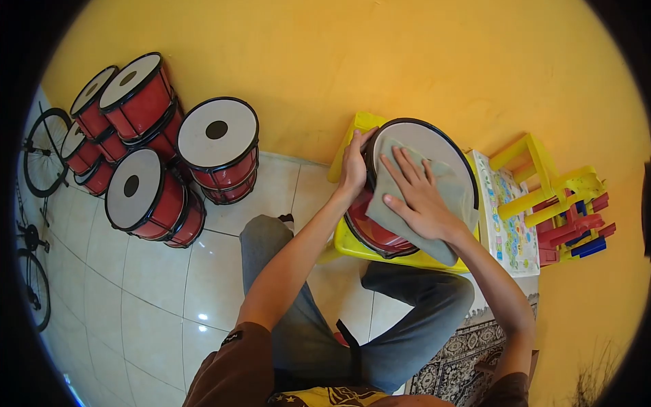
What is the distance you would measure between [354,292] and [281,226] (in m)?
0.595

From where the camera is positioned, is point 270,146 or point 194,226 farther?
point 270,146

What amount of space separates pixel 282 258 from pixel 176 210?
484 mm

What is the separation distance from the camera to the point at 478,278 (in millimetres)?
250

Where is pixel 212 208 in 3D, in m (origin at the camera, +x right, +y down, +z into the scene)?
(-0.480, 0.017, 0.805)

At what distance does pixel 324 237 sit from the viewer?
33.1cm

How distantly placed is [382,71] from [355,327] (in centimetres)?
92.6

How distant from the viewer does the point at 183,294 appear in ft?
2.383

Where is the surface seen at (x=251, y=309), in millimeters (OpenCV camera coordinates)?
(-110, 154, 268)

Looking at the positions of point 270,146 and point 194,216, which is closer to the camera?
point 194,216

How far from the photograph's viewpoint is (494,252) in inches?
20.35

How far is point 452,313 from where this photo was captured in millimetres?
382

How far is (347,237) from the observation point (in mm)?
473

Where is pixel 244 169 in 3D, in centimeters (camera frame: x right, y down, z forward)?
(-27.9, -11.7, 68.2)

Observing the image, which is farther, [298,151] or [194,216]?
[298,151]

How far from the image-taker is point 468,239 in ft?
0.882

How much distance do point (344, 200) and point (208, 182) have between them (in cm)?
49.5

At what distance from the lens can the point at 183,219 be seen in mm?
600

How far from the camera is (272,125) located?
0.741 metres

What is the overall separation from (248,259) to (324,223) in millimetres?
149

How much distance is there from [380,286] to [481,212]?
46.9cm
